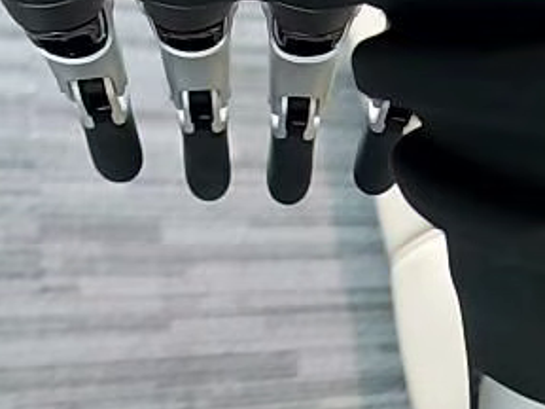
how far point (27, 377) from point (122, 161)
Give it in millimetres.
471

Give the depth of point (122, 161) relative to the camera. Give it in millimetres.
187

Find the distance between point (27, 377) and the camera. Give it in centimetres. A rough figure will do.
57

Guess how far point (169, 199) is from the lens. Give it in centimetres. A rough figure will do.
69

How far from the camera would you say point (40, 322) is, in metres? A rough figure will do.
0.60

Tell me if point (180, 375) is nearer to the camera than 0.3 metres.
no

